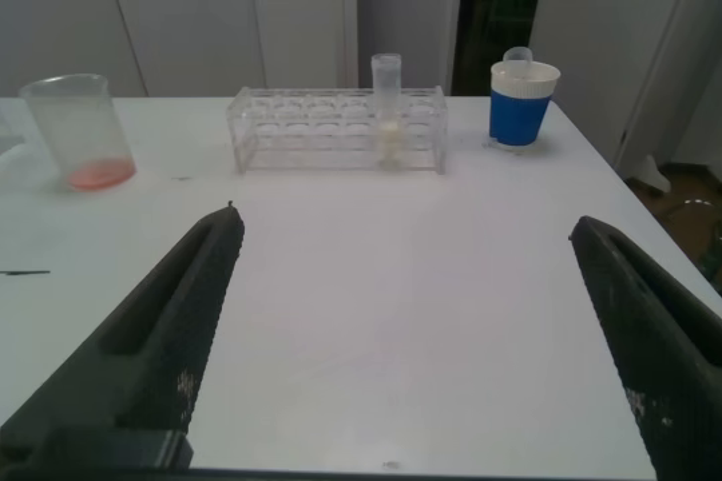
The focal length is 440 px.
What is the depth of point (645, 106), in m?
1.50
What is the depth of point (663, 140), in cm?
172.1
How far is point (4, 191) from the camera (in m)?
0.47
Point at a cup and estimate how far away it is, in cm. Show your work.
Position in the image: (524, 79)
Edges: (499, 142), (531, 56)
Span in the image = √((531 - 499)² + (142 - 56)²) = 92 px
Physical span ≈ 10.2 cm
Distance from the camera = focal length · physical span / span in the image = 440 · 10.2 / 92 = 48.8 cm
